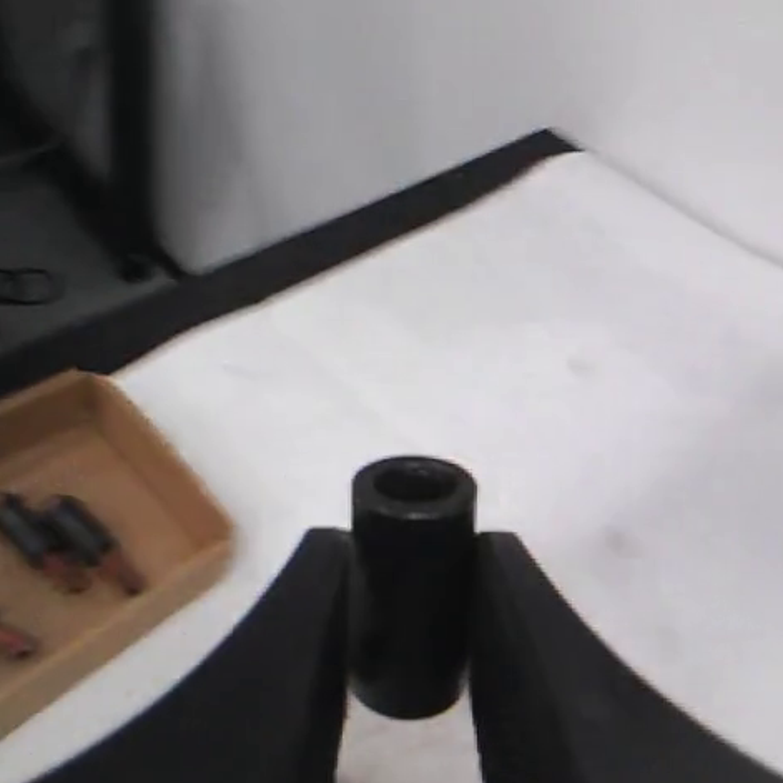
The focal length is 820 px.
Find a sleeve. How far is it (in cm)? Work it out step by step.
Location: (414, 582)
Edges: (414, 456), (414, 718)
Span in the image = 718 - 456 = 262 px
True span ~ 3.6 cm
Distance = focal length * true span / span in the image = 820 * 3.6 / 262 = 11.3 cm
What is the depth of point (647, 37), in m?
0.63
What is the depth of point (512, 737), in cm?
8.6
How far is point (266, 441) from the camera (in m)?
0.56
